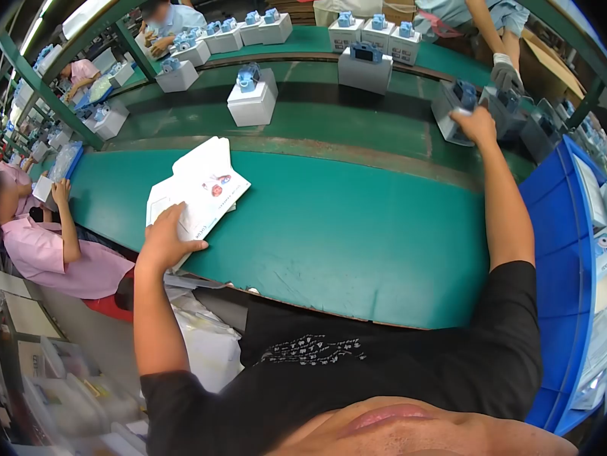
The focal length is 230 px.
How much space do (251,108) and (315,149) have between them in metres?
0.197

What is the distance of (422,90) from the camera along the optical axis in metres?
0.553

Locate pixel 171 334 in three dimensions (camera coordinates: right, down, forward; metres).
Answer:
(-0.226, 0.181, 0.322)

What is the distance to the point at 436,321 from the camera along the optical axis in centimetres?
35.3

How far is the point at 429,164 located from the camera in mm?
465

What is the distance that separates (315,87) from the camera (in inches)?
23.88

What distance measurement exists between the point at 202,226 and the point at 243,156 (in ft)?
0.616

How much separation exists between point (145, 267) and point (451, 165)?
2.167ft

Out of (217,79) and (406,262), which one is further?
(217,79)

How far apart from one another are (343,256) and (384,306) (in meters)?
0.118

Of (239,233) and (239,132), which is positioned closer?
(239,233)

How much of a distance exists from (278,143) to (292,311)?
400 mm

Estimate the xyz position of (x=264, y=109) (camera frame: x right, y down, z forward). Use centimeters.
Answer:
(-9.4, -29.1, 51.5)

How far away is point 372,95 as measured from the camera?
0.566 meters

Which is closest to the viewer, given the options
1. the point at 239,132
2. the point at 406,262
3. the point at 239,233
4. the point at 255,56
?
the point at 406,262

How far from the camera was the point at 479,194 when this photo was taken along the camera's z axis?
1.377 feet

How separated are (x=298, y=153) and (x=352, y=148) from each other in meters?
0.122

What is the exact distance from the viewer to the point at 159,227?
374mm

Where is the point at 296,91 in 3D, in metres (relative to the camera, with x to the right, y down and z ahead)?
(-0.017, -0.408, 0.612)

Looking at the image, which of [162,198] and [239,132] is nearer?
[162,198]

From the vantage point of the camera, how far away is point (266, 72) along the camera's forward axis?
524mm

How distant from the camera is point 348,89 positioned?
1.920ft

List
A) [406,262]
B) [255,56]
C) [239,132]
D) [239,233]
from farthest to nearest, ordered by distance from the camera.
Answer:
[255,56]
[239,132]
[239,233]
[406,262]
